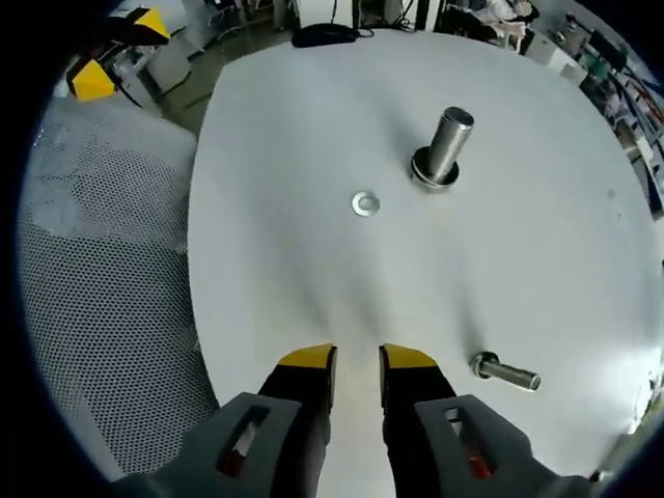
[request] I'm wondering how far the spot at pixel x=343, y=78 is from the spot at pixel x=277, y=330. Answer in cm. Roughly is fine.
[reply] 27 cm.
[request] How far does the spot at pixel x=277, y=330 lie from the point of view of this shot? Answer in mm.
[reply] 136 mm.
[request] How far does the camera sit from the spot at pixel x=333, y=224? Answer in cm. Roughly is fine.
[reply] 15 cm.
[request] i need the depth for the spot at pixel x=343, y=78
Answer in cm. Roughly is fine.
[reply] 20 cm.
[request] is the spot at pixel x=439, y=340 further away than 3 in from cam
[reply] Yes.
